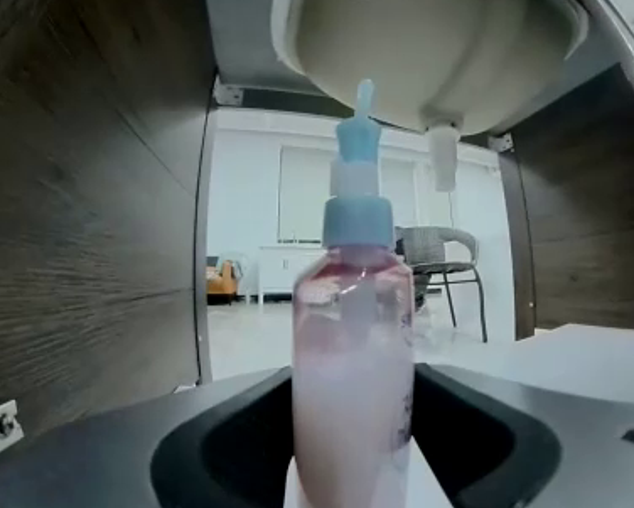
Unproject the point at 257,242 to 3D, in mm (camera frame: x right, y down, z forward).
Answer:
(-916, -178, 3871)

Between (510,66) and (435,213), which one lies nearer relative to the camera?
(510,66)

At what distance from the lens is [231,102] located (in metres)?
0.46

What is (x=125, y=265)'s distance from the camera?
186 millimetres

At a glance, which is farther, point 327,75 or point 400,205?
point 400,205

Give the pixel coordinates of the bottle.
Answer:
(353, 405)

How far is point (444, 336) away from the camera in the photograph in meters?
1.31

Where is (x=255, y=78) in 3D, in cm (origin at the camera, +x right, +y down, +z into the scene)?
(-13.1, -34.9, 44.7)

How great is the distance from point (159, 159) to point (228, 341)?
1.43 meters

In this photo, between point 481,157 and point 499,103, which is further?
point 481,157

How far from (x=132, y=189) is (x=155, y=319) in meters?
0.13

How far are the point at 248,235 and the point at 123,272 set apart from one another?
3.79m

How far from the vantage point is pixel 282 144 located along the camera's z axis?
13.274 ft

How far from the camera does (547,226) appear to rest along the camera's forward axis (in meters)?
0.47

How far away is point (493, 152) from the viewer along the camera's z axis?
23.11 inches

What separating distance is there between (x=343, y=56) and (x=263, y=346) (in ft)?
4.57

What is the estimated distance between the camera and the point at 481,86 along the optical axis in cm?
26.3

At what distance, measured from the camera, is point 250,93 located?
463 mm
